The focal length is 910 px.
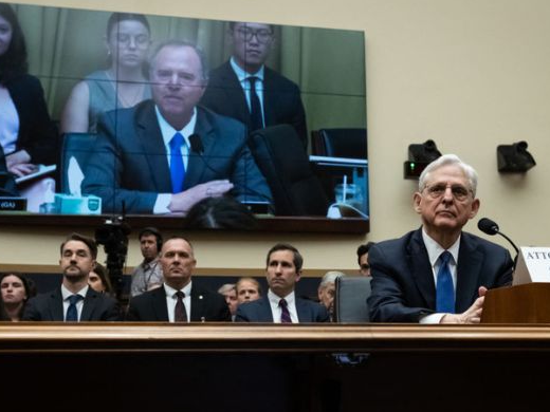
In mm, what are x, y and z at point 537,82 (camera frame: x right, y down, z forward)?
(2274, -1066, 7811)

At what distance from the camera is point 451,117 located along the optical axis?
763 centimetres

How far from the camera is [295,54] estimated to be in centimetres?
734

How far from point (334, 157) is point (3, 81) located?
2583 mm

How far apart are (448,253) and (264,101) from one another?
183 inches

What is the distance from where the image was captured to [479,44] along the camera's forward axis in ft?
25.6

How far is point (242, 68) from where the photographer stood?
7221mm

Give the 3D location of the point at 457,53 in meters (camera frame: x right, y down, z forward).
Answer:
(1.56, -1.31, 7.74)

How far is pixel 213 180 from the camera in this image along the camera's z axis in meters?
7.00

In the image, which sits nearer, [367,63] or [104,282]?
[104,282]

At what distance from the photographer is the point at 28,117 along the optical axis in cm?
675

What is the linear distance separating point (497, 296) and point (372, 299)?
0.56 metres

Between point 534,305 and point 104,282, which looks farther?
point 104,282

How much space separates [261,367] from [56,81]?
575 cm

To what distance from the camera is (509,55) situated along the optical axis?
783 centimetres

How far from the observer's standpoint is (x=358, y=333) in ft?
4.51

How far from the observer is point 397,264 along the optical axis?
2.59 m

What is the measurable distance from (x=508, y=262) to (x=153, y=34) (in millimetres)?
4946

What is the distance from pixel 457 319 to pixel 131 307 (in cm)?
244

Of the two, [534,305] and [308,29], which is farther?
[308,29]

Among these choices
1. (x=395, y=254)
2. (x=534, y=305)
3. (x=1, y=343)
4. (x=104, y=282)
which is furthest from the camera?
(x=104, y=282)

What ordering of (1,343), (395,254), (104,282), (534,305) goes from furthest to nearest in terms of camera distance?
(104,282), (395,254), (534,305), (1,343)

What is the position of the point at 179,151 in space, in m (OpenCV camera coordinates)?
(-0.74, -0.42, 7.00)
